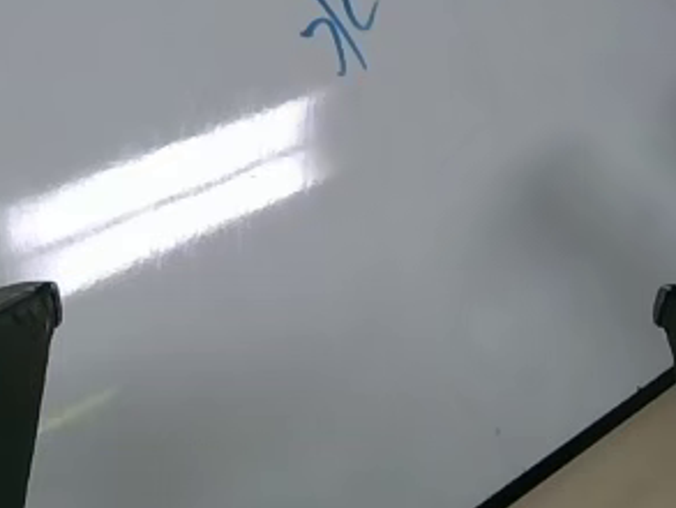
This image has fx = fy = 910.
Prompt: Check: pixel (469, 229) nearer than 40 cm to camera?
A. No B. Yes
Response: B.

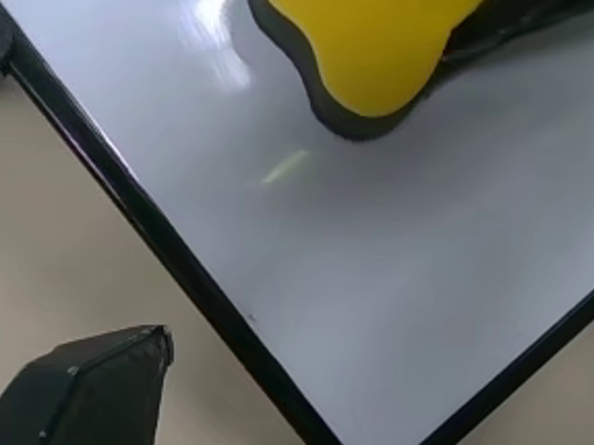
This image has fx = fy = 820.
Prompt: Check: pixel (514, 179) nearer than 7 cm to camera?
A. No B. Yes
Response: A.

